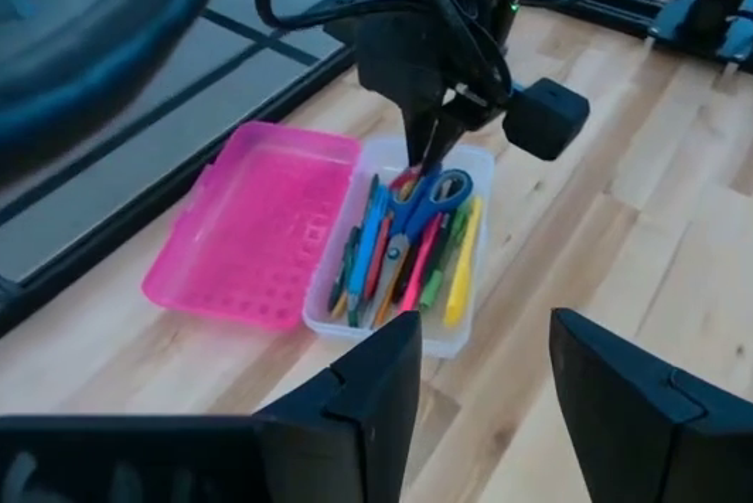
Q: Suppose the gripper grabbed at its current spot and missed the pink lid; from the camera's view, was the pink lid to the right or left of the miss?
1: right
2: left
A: 2
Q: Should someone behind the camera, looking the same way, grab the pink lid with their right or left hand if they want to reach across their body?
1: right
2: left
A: 1
